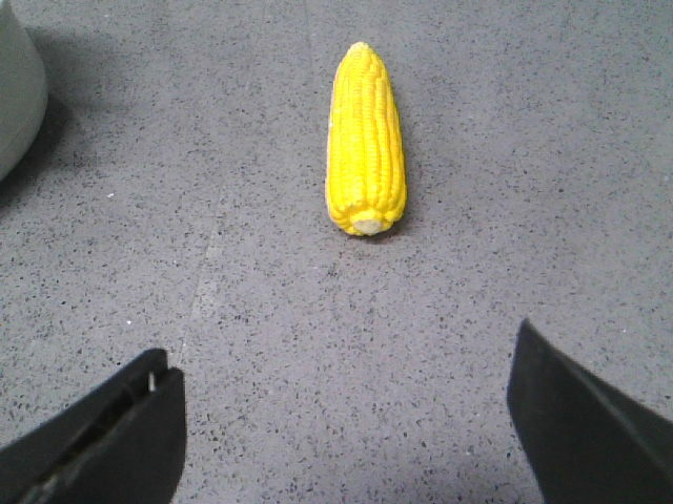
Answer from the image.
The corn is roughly 4.8 centimetres across.
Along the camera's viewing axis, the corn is 31.2 centimetres out.
